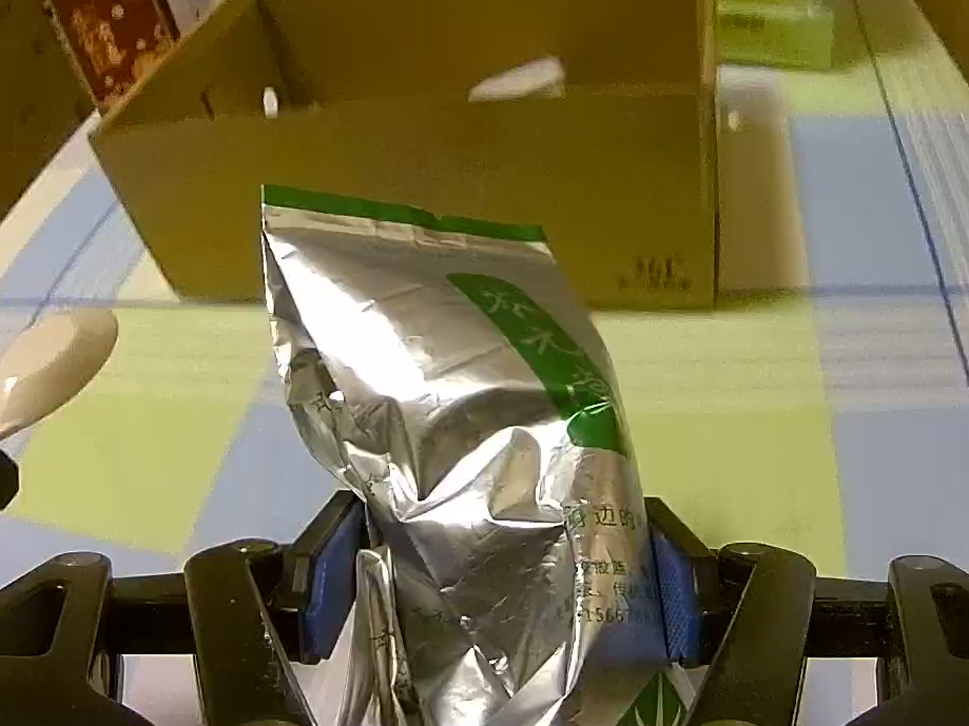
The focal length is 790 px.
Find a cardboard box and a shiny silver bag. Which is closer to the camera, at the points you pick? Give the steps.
Cardboard box: pixel (373, 53), depth ≈ 56.5 cm
Shiny silver bag: pixel (444, 367), depth ≈ 13.1 cm
Depths: 13.1 < 56.5
Closer: shiny silver bag
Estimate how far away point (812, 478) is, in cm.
32.0
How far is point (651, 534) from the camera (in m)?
0.118
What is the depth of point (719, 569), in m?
0.100
